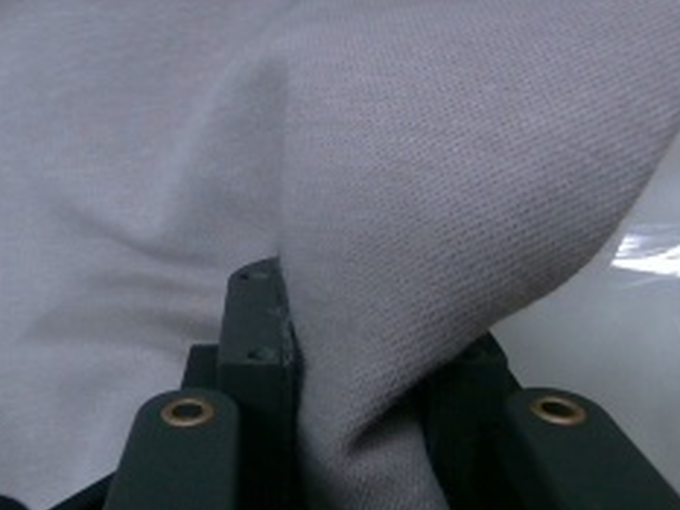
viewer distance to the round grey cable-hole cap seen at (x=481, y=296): round grey cable-hole cap not found
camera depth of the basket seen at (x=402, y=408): no basket visible
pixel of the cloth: (x=363, y=406)
